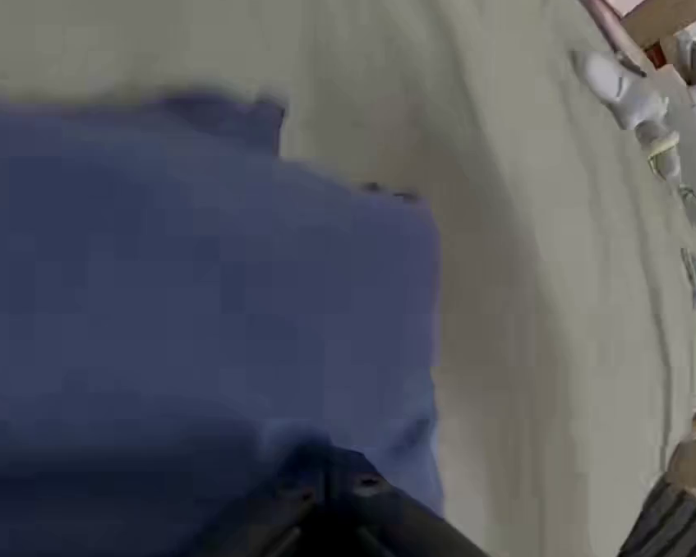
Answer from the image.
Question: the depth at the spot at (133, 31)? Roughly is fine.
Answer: Around 106 millimeters.

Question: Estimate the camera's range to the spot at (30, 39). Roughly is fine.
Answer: Around 88 millimeters.

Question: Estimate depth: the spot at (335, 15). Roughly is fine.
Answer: Around 156 millimeters.

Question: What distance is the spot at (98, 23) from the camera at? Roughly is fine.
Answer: Around 100 millimeters.

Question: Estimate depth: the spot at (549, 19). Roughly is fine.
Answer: Around 332 millimeters.

